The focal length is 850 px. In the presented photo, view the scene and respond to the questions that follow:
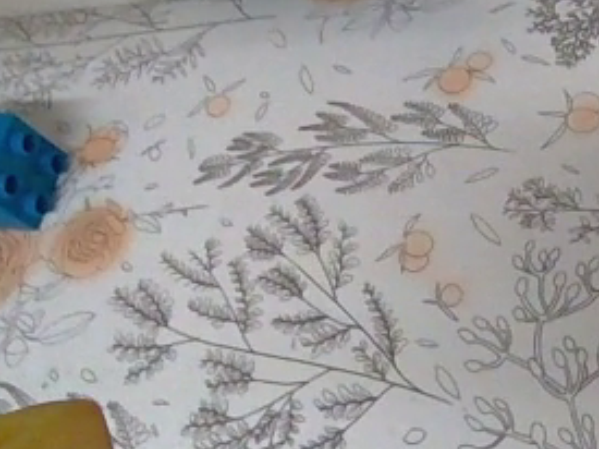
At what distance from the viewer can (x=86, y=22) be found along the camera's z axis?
0.367 meters

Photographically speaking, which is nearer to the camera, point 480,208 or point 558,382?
point 558,382

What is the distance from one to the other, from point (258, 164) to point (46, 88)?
0.108 meters

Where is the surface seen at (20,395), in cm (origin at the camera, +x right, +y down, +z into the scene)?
(-8.8, 5.4, 30.3)

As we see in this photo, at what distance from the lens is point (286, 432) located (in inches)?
10.29

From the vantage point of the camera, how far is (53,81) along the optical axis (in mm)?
359

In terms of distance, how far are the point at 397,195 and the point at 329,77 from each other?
0.057 meters

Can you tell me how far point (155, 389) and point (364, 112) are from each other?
0.111 meters

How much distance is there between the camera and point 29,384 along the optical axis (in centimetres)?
30.4

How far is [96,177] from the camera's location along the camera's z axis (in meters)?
0.330

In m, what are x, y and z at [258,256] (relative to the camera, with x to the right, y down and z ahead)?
(-0.013, 0.010, 0.289)

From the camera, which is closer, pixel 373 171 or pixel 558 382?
pixel 558 382

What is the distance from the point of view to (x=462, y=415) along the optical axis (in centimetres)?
24.2

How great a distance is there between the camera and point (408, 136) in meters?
0.285

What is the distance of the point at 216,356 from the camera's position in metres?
0.280

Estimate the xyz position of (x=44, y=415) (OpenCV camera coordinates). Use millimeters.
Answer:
(-25, 19, 93)

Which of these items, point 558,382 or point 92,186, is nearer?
point 558,382

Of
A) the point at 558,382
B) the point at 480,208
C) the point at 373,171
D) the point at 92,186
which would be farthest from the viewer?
the point at 92,186

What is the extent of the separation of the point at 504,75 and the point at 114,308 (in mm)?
152

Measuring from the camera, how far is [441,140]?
279 mm

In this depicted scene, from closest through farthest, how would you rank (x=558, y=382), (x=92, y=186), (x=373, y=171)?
(x=558, y=382) → (x=373, y=171) → (x=92, y=186)

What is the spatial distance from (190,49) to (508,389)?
0.182 metres

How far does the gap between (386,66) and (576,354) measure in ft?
0.400
